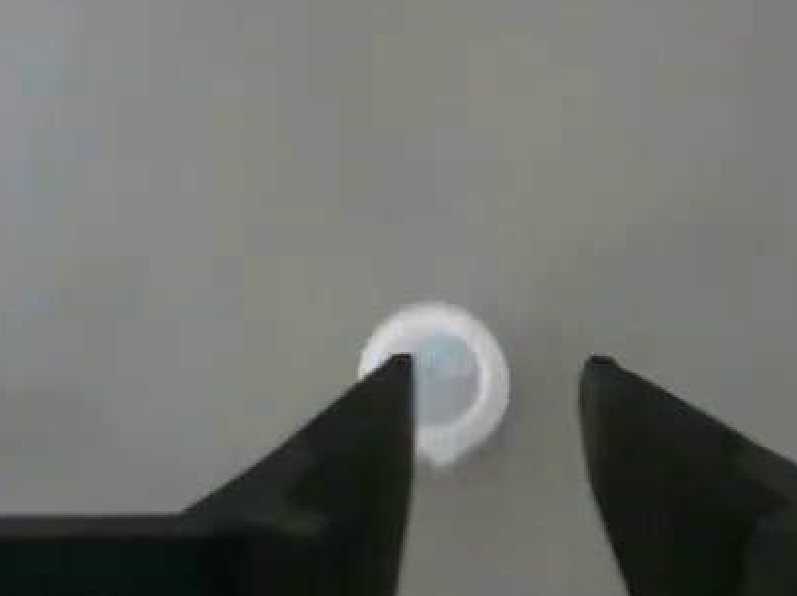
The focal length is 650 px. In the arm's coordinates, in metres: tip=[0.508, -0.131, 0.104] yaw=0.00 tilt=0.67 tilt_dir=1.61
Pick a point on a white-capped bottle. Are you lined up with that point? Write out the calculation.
White-capped bottle: at (436, 380)
Spot straight below the gripper: (494, 401)
Gap right in the picture ≈ -0.013 m
Gap up in the picture ≈ 0.004 m
Picture right, in the arm's axes = (cos(yaw), sin(yaw)) = (cos(0.00), sin(0.00)) = (1.000, 0.000)
Picture up, in the arm's axes = (-sin(yaw), cos(yaw)) = (0.000, 1.000)
Move = gap right × picture right + gap up × picture up = -0.013 × (1.000, 0.000) + 0.004 × (0.000, 1.000) = (-0.013, 0.004) m
Target = tip + move = (0.508, -0.131) + (-0.013, 0.004) = (0.495, -0.127) m
Length of the move = √((-0.013)² + 0.004²) = 0.014 m
Lined up (within 0.02 m)? 0.014 < 0.02, so yes
